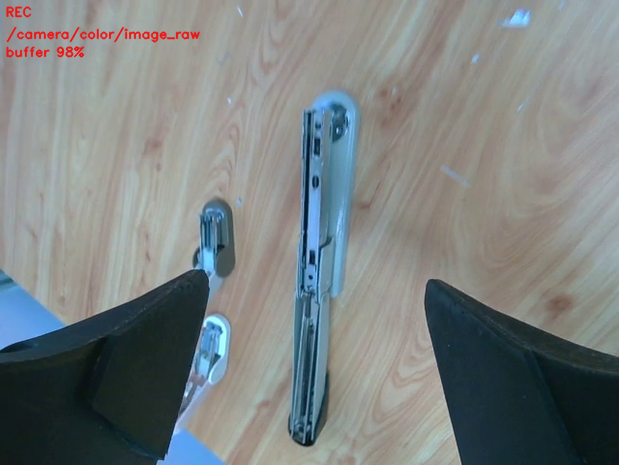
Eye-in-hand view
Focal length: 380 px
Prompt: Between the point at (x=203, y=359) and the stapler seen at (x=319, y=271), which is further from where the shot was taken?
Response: Probably the point at (x=203, y=359).

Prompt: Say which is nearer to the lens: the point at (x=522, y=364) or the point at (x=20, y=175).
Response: That's the point at (x=522, y=364).

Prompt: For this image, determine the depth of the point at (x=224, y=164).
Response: I'd say 32 cm.

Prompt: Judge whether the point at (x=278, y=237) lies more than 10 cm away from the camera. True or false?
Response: True.

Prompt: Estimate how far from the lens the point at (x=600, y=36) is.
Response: Somewhere near 20 cm.

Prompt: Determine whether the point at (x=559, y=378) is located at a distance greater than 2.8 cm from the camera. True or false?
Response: True.

